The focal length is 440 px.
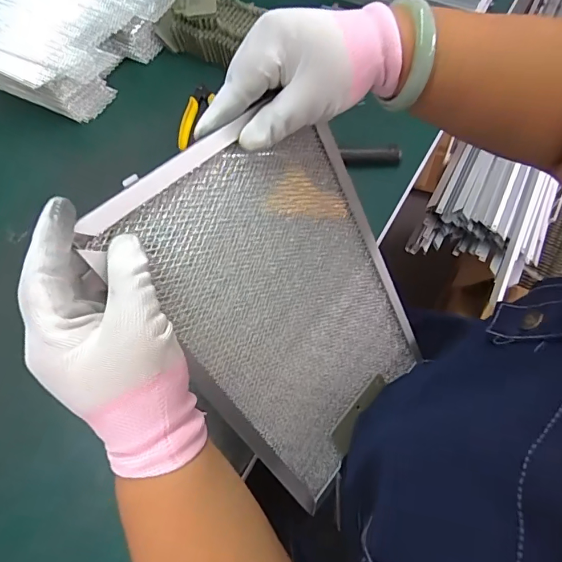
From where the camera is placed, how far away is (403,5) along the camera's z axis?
29.1cm

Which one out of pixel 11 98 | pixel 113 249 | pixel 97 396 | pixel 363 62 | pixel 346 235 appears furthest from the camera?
pixel 11 98

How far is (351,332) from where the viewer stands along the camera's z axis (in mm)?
424

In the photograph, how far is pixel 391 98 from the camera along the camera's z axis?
31.9 centimetres

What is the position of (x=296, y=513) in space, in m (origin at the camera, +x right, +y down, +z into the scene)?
(0.016, 0.224, 0.423)

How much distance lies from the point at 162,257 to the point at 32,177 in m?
0.385

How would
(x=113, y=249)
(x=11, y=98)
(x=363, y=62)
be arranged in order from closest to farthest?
1. (x=113, y=249)
2. (x=363, y=62)
3. (x=11, y=98)

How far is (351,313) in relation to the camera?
0.417 meters

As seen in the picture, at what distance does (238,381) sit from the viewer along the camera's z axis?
1.111 ft

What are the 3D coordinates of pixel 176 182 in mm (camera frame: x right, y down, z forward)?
(-65, -61, 278)

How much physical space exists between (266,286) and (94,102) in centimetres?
42.9

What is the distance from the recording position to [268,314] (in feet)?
1.149

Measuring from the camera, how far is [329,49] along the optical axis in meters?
0.272

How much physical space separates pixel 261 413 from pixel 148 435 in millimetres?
139

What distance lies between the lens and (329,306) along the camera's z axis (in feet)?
1.301

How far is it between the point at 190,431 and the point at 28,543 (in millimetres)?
272

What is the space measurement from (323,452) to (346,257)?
19.1 centimetres

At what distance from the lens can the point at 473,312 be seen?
88.6cm

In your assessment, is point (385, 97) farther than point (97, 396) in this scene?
Yes

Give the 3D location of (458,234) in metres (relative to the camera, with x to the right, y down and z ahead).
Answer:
(0.269, -0.069, 0.661)

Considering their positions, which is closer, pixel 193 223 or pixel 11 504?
pixel 193 223

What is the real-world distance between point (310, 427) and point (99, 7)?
2.044 ft

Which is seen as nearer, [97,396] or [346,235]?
[97,396]
